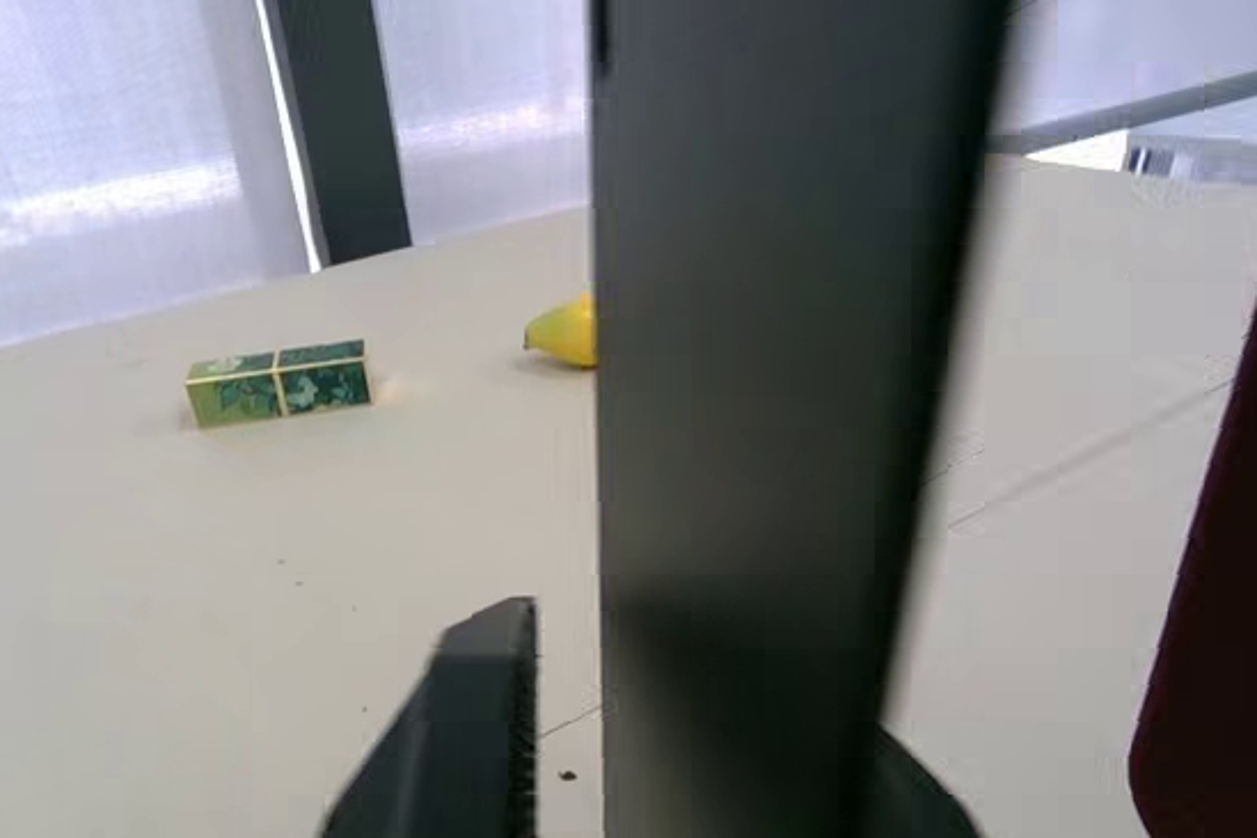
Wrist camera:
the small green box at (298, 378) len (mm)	71
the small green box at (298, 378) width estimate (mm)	26
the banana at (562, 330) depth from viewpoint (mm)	371
